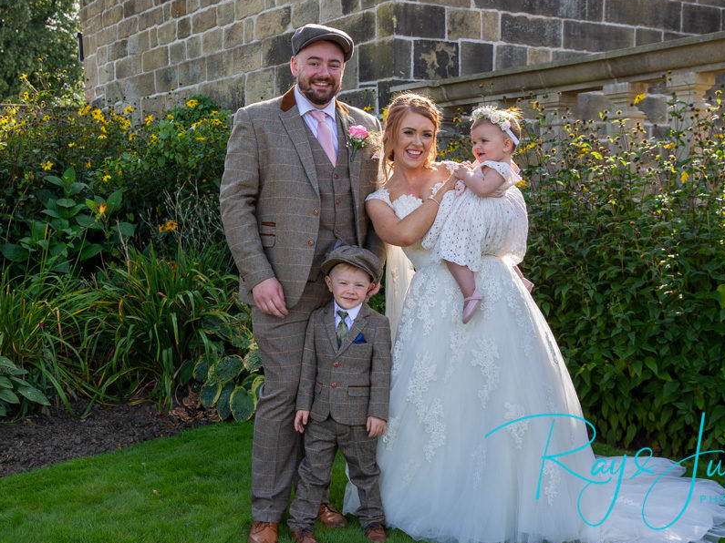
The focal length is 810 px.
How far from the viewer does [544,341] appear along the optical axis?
319 cm

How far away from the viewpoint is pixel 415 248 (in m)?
3.32

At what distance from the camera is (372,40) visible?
6.98 meters

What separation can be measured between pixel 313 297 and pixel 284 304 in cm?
16

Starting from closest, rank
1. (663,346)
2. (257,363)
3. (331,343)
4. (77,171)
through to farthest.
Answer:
(331,343)
(663,346)
(257,363)
(77,171)

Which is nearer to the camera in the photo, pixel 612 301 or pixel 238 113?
pixel 238 113

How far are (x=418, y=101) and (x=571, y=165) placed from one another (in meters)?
1.42

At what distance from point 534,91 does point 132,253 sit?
2987 millimetres

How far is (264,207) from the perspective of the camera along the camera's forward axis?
3116 mm

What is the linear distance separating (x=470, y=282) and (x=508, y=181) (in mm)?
420

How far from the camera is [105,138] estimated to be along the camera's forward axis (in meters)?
6.99

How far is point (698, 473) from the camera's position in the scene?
3703 mm

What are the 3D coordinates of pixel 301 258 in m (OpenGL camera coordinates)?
(-0.23, 0.05, -3.05)

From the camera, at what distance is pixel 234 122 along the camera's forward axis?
10.4 feet

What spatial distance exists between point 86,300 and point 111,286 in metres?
0.18

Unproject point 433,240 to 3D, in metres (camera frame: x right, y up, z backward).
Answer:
(0.28, 0.12, -3.21)

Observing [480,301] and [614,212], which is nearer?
[480,301]

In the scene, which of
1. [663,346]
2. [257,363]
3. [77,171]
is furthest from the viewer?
[77,171]

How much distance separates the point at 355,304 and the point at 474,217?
57 cm

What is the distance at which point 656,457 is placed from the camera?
3829 millimetres

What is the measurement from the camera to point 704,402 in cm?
365

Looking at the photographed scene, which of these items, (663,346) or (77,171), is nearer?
(663,346)

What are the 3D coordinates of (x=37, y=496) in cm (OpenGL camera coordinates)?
(-147, -102, -365)
